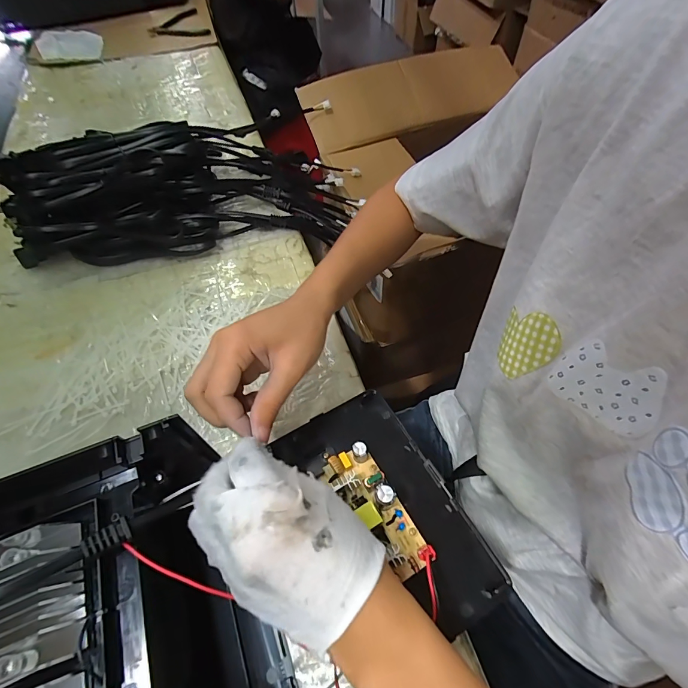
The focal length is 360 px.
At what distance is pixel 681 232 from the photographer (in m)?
0.179

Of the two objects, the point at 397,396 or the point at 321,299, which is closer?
the point at 321,299

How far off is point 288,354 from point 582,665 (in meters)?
0.443

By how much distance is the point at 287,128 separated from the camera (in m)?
1.224

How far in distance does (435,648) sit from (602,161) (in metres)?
0.280

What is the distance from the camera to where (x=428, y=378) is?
38.22 inches

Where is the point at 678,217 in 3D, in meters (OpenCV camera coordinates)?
(0.163, -0.061, 0.179)

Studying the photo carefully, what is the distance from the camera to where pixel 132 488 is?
0.224m

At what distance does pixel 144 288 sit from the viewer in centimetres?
44.1

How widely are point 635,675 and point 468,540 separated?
0.846 ft

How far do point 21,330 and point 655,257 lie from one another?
57.3cm

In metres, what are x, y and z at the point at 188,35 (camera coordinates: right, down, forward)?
(-0.373, -0.738, 0.878)

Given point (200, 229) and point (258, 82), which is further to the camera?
point (258, 82)

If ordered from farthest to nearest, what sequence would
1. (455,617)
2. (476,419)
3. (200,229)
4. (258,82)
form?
(258,82) → (200,229) → (476,419) → (455,617)

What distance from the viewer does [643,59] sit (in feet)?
0.637

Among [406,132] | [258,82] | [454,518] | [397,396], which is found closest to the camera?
[454,518]

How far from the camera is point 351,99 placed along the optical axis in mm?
748

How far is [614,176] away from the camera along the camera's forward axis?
0.683ft

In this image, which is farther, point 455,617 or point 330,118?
point 330,118

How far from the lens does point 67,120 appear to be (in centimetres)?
66.2

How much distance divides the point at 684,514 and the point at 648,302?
0.109 m

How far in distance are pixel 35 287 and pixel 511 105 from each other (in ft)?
1.802

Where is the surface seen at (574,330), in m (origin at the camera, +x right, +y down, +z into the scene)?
(0.148, -0.008, 0.234)
